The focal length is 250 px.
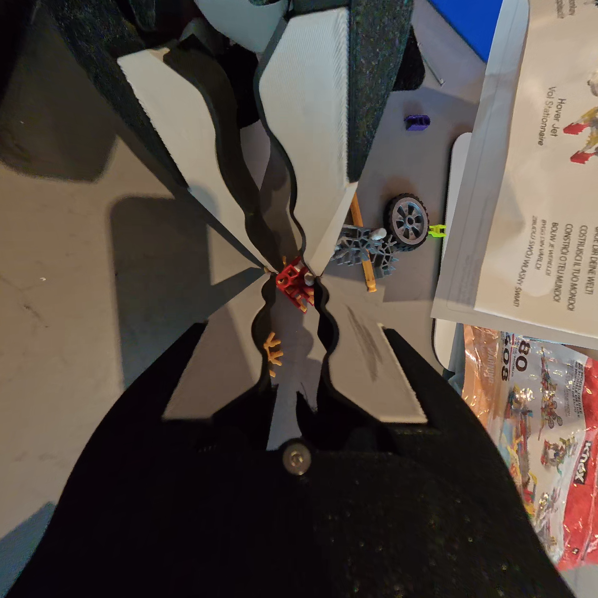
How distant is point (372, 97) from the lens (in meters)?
0.065

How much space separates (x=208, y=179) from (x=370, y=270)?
12.9 cm

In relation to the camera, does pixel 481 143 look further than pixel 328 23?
Yes

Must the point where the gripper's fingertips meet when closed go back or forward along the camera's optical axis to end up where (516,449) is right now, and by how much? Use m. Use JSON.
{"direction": "forward", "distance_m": 0.101}

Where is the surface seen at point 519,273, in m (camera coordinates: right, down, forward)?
(0.071, -0.008, 0.081)

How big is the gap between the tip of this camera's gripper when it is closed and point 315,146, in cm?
8.1

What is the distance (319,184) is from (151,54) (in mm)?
58

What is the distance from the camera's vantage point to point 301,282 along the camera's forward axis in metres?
0.150

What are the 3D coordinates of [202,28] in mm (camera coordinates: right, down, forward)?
(-31, -87, 80)

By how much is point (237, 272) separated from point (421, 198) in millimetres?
173

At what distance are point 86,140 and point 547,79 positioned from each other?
0.198m

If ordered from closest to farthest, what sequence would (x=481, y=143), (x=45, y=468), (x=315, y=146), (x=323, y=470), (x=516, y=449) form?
(x=323, y=470)
(x=315, y=146)
(x=45, y=468)
(x=481, y=143)
(x=516, y=449)

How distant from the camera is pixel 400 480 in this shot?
0.159ft

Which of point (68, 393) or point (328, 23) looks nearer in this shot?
point (328, 23)

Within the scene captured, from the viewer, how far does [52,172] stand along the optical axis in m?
0.122

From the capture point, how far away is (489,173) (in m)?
0.152

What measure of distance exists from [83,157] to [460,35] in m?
0.341

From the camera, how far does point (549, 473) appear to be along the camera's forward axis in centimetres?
27.0

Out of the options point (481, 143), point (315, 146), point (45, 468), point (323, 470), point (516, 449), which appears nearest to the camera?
point (323, 470)

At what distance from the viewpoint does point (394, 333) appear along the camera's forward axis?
3.59 inches

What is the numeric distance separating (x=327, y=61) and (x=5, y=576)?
0.768 ft

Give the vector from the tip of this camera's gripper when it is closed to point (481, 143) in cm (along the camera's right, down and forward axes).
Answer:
(11.2, -8.1, 0.2)

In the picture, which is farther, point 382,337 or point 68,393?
point 68,393

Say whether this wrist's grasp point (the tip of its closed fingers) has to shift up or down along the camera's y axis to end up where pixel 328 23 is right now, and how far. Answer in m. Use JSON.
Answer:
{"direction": "up", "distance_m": 0.047}

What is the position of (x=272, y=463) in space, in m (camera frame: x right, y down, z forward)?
(-0.005, 0.033, 0.050)

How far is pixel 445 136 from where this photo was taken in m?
0.232

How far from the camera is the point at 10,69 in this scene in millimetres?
116
